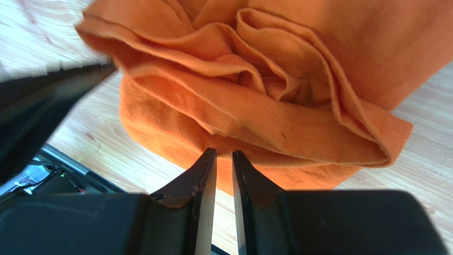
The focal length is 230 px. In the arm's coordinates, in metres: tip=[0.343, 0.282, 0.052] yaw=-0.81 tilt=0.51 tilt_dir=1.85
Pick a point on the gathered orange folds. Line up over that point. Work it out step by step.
Gathered orange folds: pixel (276, 95)
Where the gripper would land: (222, 153)
Gap right in the image ~ 0.029 m
Gap up in the image ~ 0.050 m
Image right, in the arm's axes = (cos(yaw), sin(yaw)) = (cos(-0.81), sin(-0.81)) = (0.689, -0.724)
Image up, in the arm's axes = (-sin(yaw), cos(yaw)) = (0.724, 0.689)
Move = gap right * image right + gap up * image up = 0.029 * (0.689, -0.724) + 0.050 * (0.724, 0.689) = (0.056, 0.013) m
Goal = tip + move = (0.343, 0.282) + (0.056, 0.013) = (0.399, 0.295) m
Distance to move = sqrt(0.056**2 + 0.013**2) = 0.057 m
Already lined up (within 0.02 m)? 0.057 >= 0.02, so no
